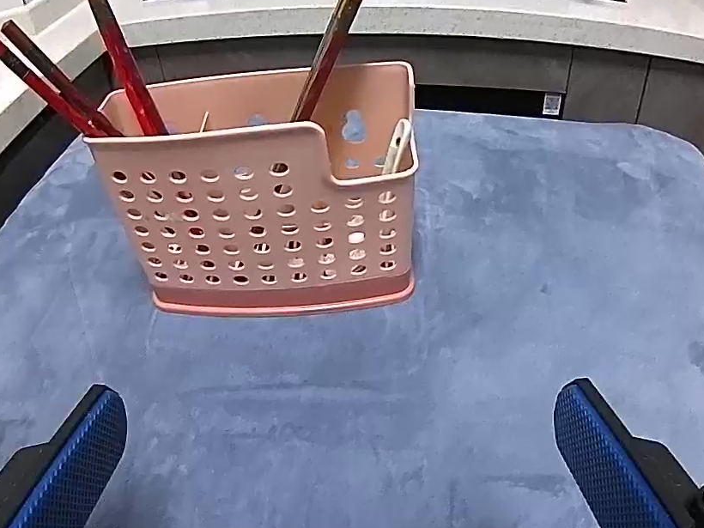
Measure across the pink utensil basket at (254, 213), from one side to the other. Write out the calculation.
True span ≈ 16.0 cm
Edges: (246, 73), (265, 314)
Span in pixels = √((265 − 246)² + (314 − 73)²) = 242 px
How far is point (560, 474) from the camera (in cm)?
26.2
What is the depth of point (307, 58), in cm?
71.1
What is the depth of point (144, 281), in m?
0.392
